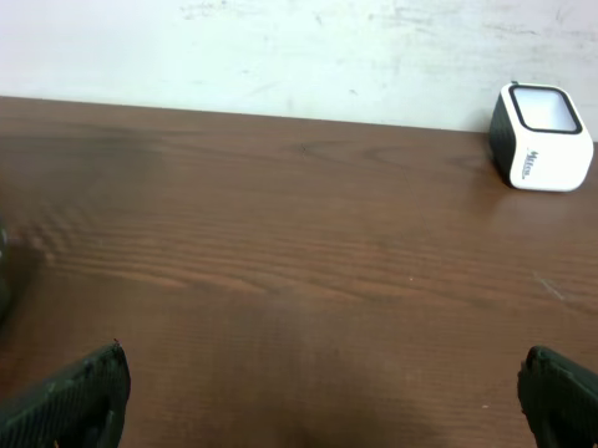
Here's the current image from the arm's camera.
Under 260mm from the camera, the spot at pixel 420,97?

no

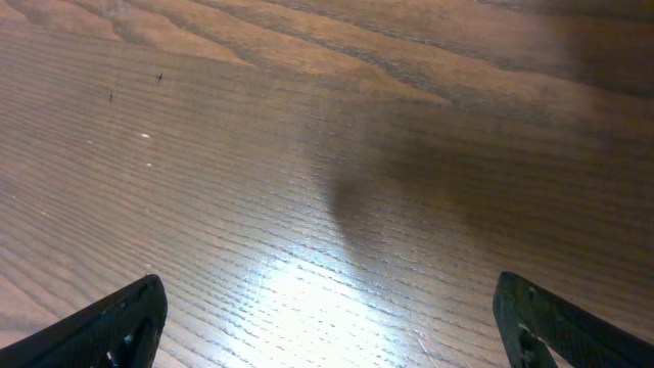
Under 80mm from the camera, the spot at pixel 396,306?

no

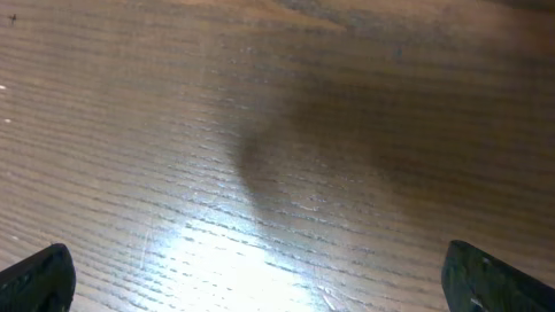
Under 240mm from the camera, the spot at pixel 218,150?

yes

